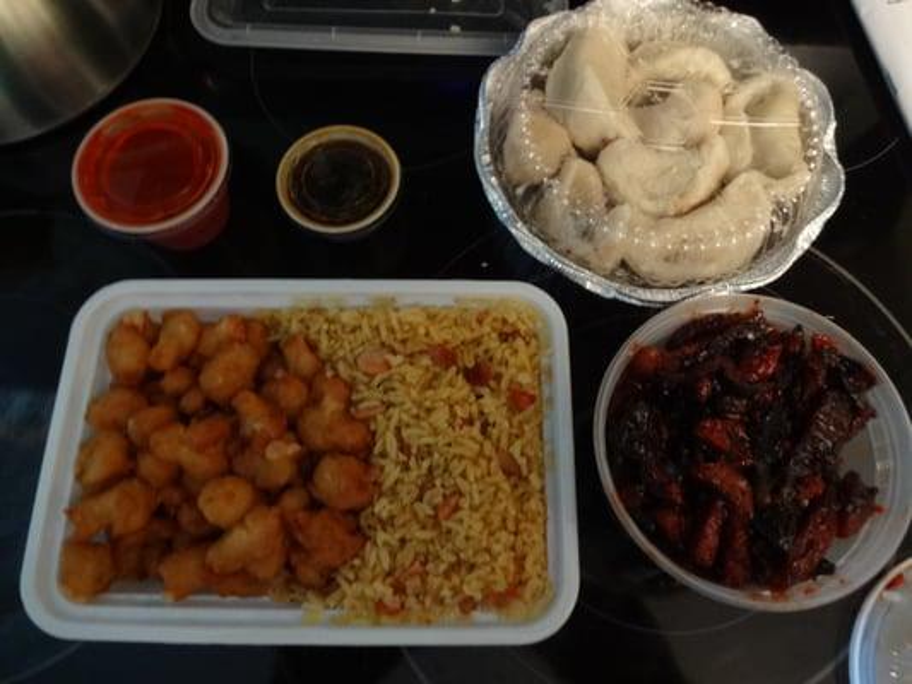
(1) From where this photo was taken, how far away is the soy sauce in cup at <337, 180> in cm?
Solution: 56.4 cm
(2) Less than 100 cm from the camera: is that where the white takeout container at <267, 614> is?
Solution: Yep
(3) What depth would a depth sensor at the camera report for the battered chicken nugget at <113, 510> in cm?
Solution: 48.4 cm
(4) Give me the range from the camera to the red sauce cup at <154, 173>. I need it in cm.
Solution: 54.9 cm
